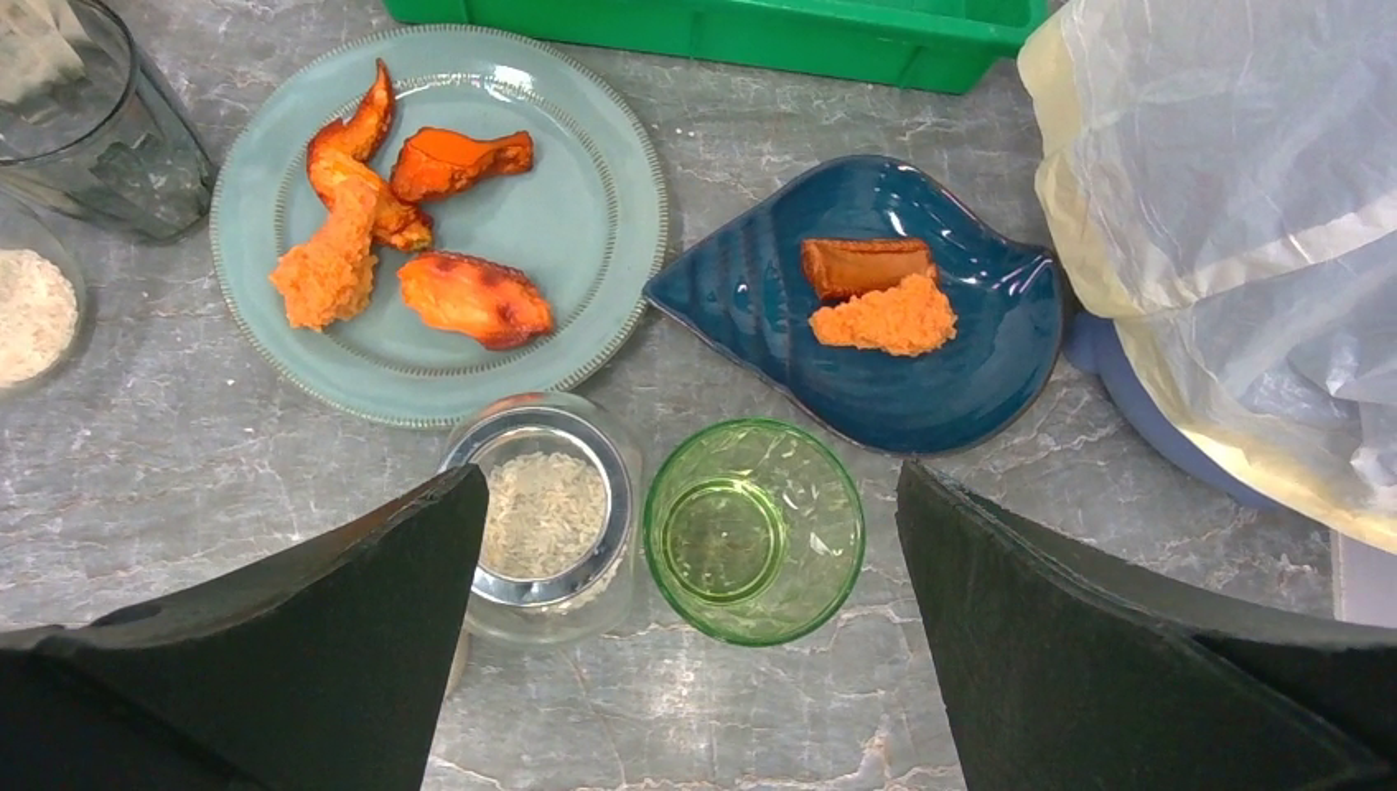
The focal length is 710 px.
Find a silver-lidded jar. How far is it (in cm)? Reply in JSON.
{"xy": [555, 597], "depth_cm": 23.6}
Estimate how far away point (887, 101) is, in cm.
42.5
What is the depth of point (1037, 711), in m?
0.090
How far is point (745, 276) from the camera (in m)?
0.367
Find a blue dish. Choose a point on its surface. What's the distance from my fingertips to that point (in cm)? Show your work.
Where the fingertips would meet: at (688, 479), depth ≈ 14.9 cm
Blue dish: at (923, 404), depth ≈ 36.1 cm
Ahead = object depth - fingertip depth = 36.1 - 14.9 = 21.2 cm
Right of the fingertips ≈ 11.7 cm
Down from the fingertips ≈ -1.3 cm
Total distance = √(ahead² + right² + down²) = √(21.2² + 11.7² + (-1.3)²) = 24.2 cm
